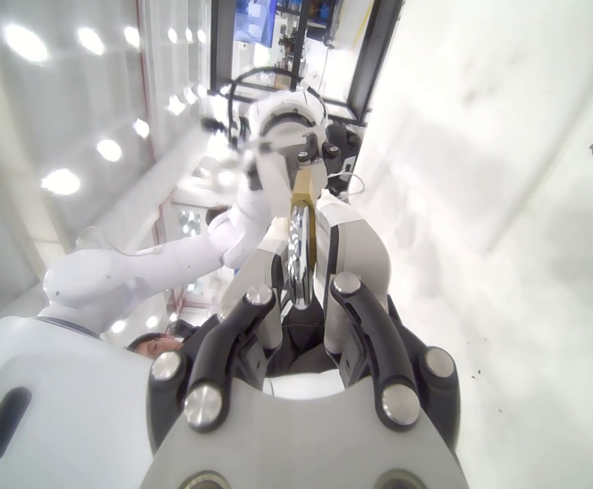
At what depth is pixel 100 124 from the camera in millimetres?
3906

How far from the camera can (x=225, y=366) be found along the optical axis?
67 mm

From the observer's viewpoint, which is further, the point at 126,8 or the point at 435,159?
the point at 126,8

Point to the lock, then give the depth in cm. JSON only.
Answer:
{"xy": [299, 256], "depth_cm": 10.2}

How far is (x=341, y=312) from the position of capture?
0.277ft

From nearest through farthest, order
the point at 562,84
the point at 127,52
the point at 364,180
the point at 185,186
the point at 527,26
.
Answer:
the point at 562,84 → the point at 527,26 → the point at 364,180 → the point at 127,52 → the point at 185,186

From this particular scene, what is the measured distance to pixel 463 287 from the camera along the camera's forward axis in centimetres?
22.7

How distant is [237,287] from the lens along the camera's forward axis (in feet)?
0.305

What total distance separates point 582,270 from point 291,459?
18.6cm

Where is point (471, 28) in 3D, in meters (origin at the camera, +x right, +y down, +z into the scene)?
(0.176, -0.217, 0.227)

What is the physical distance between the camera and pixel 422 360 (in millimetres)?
72

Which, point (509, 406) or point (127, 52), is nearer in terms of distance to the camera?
point (509, 406)

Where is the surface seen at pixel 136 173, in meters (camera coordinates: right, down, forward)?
(-2.975, -1.309, 4.843)

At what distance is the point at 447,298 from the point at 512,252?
8.1 cm

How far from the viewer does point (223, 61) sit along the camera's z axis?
1145 mm

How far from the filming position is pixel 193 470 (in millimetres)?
52

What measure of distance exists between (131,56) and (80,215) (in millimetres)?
2717

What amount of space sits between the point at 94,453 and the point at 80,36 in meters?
5.018
